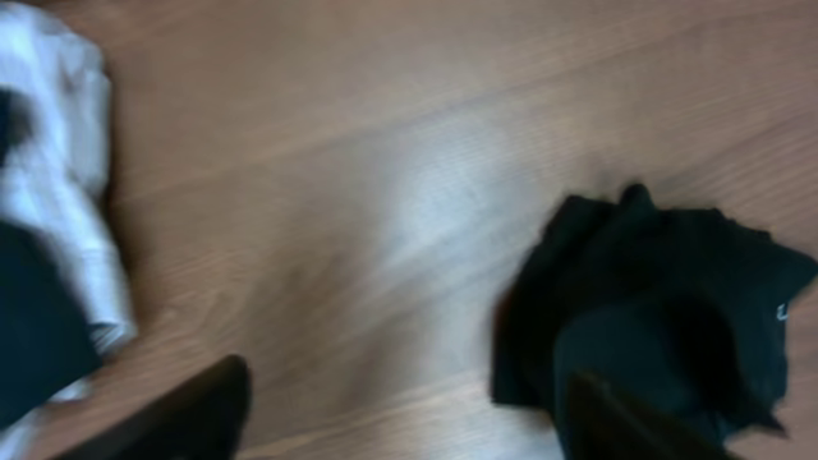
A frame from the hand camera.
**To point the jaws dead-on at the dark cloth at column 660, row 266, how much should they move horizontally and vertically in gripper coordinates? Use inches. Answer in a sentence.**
The sideways and vertical offset from the gripper's axis to the dark cloth at column 660, row 266 is 7.2 inches to the right and 3.3 inches down.

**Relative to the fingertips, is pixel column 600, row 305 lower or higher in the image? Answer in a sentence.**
In the image, pixel column 600, row 305 appears higher than the fingertips.

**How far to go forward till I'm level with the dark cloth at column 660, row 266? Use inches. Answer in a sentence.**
To be level with the dark cloth at column 660, row 266, the gripper must still advance 7.4 inches.

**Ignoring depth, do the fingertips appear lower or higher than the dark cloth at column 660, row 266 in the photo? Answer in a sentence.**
In the photo, the fingertips appear lower than the dark cloth at column 660, row 266.

